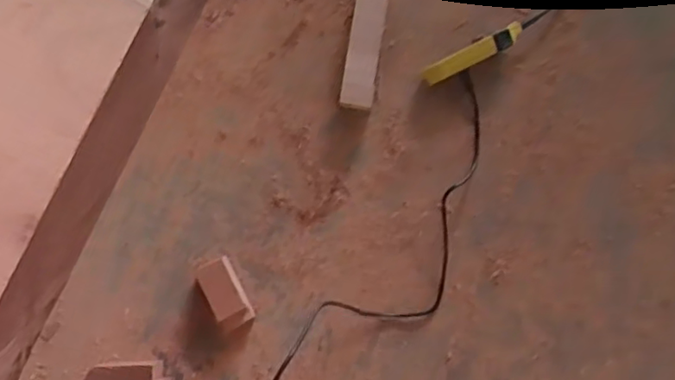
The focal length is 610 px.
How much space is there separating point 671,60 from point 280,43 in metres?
0.668

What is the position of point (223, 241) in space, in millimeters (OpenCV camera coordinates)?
(-204, 91, 1093)

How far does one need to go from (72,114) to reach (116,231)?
2.908ft

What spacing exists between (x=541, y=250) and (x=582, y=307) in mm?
114

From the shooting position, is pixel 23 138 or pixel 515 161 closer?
pixel 23 138

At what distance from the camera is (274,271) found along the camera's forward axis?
1.081 metres

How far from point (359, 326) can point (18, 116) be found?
0.879 metres

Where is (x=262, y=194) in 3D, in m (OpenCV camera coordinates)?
(-0.134, 0.008, 1.098)

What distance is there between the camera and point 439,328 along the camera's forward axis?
1066 mm

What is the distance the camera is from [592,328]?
1028mm

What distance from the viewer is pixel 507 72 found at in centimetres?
110.0

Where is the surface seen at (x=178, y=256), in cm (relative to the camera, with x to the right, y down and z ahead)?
(-28.3, 11.9, 109.2)

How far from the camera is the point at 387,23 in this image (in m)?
1.114

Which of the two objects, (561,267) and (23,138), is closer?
(23,138)

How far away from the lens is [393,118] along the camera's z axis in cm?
109.9

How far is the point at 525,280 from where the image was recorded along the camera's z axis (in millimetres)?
1053

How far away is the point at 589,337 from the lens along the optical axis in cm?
102.8

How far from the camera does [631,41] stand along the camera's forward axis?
104.2 centimetres

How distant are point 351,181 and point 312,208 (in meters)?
0.084

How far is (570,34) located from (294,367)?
75.0cm
